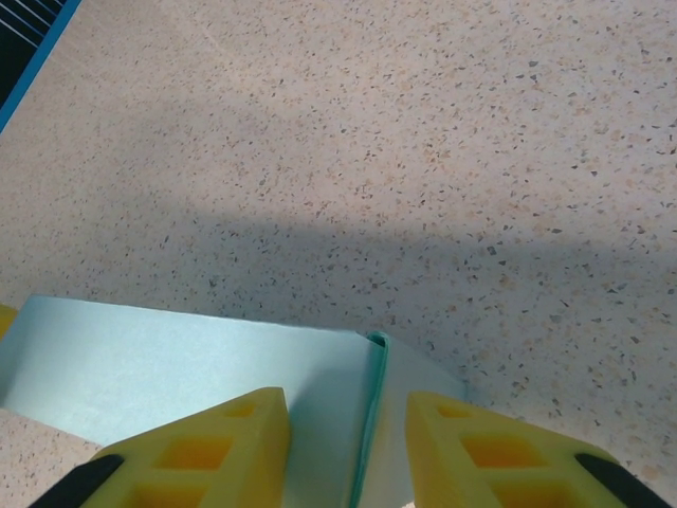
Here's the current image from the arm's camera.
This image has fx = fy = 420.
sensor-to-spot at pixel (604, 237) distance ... 17 centimeters
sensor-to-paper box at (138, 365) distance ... 12 centimeters
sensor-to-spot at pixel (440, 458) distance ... 6 centimeters
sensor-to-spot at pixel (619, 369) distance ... 15 centimeters
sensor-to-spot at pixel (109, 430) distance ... 12 centimeters
